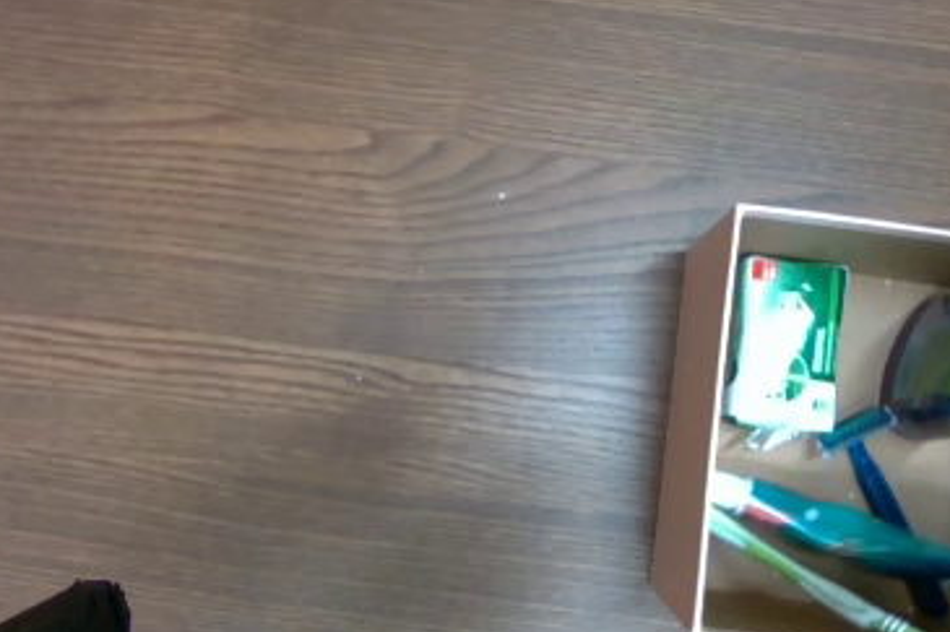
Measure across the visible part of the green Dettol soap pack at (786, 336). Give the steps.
Actual size ~ 8.7 cm
Edge pixels: (778, 428), (794, 260)
Size in the image = sqrt((794 - 778)**2 + (428 - 260)**2) = 169 px
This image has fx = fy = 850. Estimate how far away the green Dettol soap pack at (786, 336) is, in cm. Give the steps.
Distance from the camera = focal length * actual size / size in the image = 850 * 8.7 / 169 = 43.8 cm
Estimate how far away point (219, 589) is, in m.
0.433
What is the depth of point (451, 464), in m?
0.447
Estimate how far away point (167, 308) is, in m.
0.447
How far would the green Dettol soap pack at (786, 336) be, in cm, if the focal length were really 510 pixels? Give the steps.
Distance from the camera = focal length * actual size / size in the image = 510 * 8.7 / 169 = 26.3 cm
